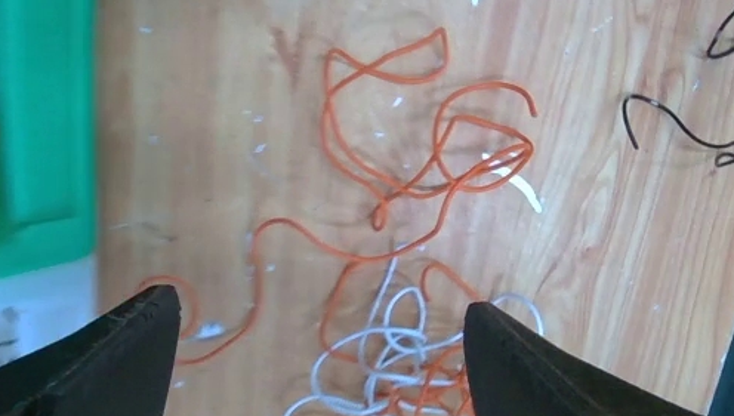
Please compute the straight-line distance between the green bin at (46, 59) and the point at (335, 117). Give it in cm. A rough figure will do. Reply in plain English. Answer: 10 cm
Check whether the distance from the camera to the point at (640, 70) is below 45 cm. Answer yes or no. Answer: Yes
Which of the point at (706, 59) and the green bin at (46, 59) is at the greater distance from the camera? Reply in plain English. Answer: the point at (706, 59)
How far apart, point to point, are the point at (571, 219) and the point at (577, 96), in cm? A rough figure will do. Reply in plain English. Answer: Best guess: 5 cm.
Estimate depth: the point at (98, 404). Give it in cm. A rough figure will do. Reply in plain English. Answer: Maybe 9 cm.
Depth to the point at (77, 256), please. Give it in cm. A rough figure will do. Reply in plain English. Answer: Around 21 cm.
